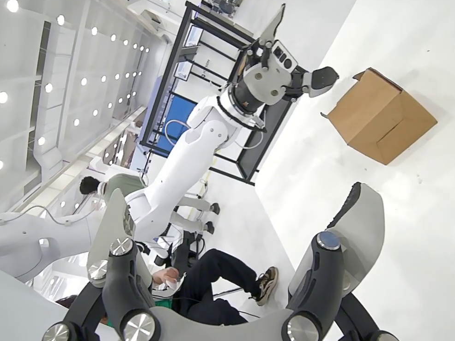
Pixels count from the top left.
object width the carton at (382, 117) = 11.6 cm
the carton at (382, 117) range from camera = 26.8 cm
